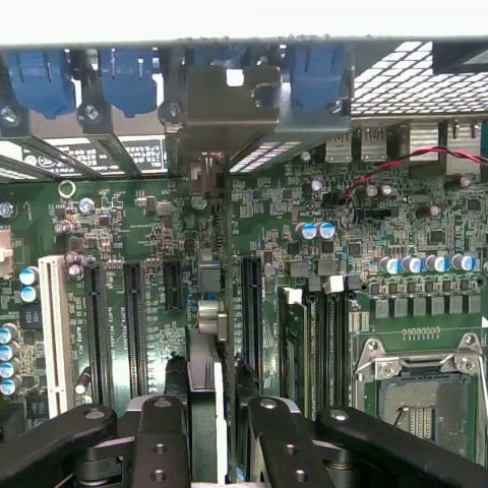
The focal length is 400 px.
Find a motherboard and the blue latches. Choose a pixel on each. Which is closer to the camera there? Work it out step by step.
Motherboard: at (130, 225), depth: about 21.0 cm
Blue latches: at (39, 82), depth: about 8.5 cm
Depths: 8.5 < 21.0
Closer to the camera: blue latches
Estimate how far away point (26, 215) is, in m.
0.21
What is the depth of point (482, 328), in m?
0.22
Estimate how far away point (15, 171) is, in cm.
16.1
